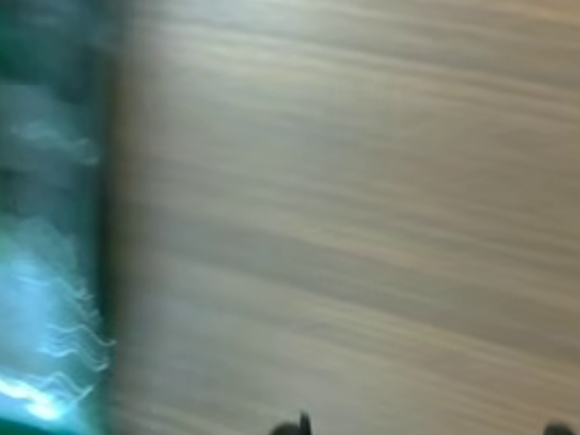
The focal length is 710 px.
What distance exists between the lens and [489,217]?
0.170 m

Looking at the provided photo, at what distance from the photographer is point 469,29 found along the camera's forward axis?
0.538 feet

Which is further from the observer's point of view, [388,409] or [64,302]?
[64,302]

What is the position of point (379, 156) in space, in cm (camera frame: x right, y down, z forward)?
(2.3, -1.6, 18.1)

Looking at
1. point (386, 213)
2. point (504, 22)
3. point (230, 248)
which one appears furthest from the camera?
point (230, 248)

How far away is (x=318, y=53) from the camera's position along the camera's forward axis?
7.25 inches

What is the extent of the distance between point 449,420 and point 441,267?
42mm

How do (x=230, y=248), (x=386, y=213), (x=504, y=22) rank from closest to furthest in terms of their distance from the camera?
(x=504, y=22) < (x=386, y=213) < (x=230, y=248)

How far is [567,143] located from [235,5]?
0.095m

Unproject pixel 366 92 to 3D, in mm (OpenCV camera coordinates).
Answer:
(20, -32, 180)

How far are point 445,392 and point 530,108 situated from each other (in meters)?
0.077

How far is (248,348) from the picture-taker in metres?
0.211

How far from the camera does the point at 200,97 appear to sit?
0.204m

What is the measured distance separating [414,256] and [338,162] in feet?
0.104

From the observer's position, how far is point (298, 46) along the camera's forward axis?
18.6 centimetres

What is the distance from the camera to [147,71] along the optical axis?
0.690 feet

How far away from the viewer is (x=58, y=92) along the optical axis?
0.683ft

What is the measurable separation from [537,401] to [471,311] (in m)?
0.028

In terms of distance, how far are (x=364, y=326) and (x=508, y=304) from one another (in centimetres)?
4.0

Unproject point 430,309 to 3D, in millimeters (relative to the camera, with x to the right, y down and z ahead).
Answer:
(37, 24, 182)

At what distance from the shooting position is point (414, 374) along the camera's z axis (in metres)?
0.187

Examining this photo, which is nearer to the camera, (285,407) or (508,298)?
(508,298)

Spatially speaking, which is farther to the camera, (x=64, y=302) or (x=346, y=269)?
(x=64, y=302)
